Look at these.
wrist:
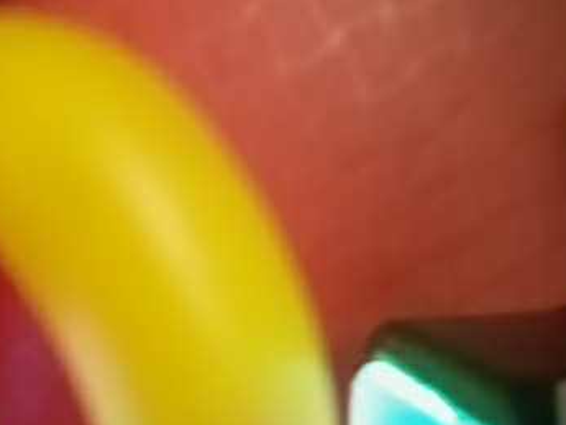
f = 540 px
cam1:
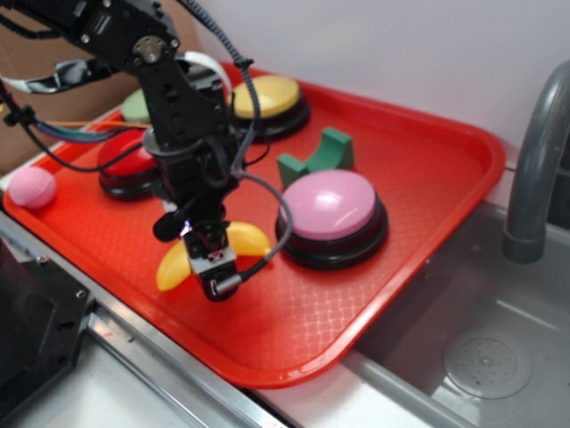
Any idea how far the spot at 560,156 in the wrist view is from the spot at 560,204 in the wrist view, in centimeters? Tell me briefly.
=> roughly 0.7 cm
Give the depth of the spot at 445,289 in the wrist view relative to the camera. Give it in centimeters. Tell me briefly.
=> Maybe 8.0 cm.
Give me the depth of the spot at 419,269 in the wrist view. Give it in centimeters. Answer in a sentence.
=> The spot at 419,269 in the wrist view sits about 7.9 cm away.
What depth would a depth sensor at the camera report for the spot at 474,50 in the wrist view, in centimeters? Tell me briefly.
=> 8.0 cm or so.
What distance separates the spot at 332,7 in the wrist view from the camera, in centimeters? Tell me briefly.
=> 7.4 cm, roughly.
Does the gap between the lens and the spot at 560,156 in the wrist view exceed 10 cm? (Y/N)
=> N
